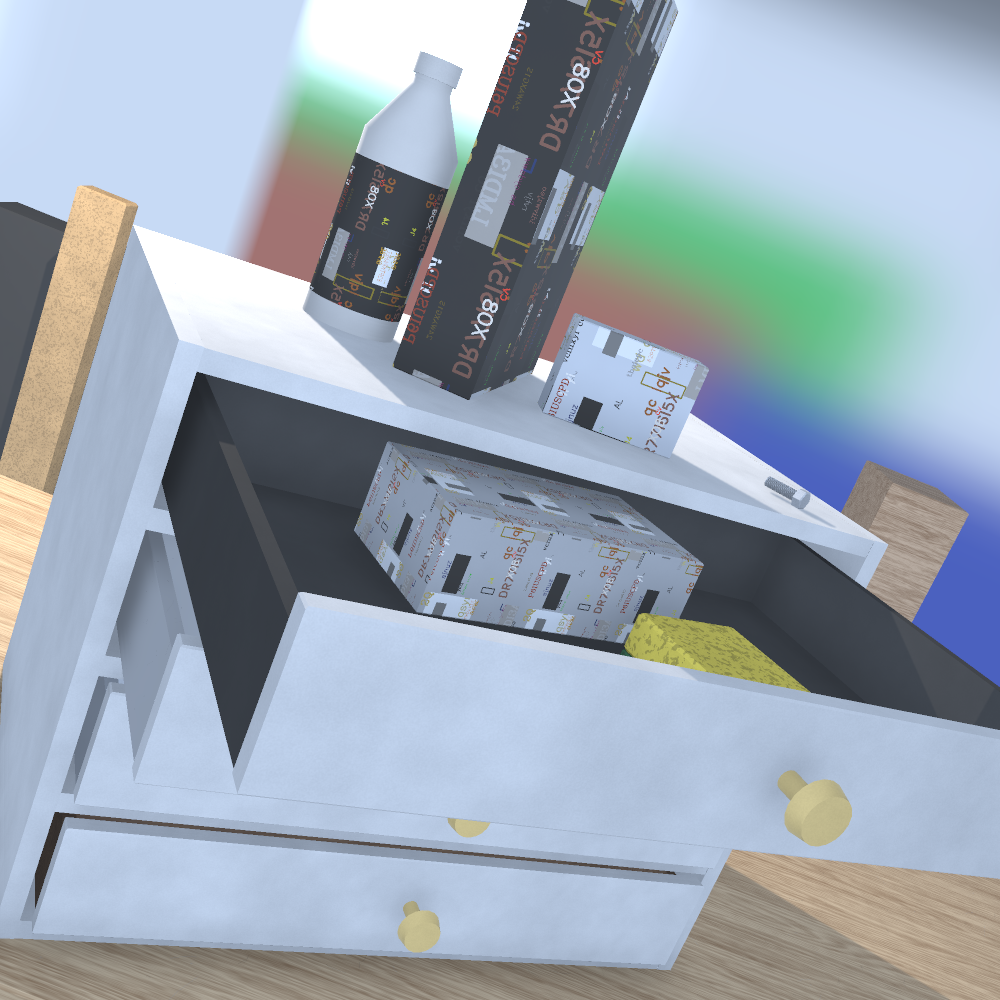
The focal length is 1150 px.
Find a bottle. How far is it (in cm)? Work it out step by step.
Pixel: (388, 207)
Edges: (346, 331), (440, 59)
Size in pixels = sqrt((440 - 346)^2 + (331 - 59)^2) = 288 px
Real size: about 18.3 cm
Distance = focal length * real size / size in pixels = 1150 * 18.3 / 288 = 73.1 cm
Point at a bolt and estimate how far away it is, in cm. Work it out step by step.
Pixel: (793, 495)
Edges: (765, 481), (808, 502)
Size in pixels = sqrt((808 - 765)^2 + (502 - 481)^2) = 48 px
Real size: about 3.5 cm
Distance = focal length * real size / size in pixels = 1150 * 3.5 / 48 = 83.9 cm
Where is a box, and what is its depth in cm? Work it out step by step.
Pixel: (622, 386)
Edges: (554, 361), (689, 413)
Size in pixels = sqrt((689 - 554)^2 + (413 - 361)^2) = 145 px
Real size: about 9.7 cm
Distance = focal length * real size / size in pixels = 1150 * 9.7 / 145 = 76.9 cm
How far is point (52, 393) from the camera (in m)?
2.03
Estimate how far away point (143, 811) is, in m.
0.65
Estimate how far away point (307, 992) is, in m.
0.72
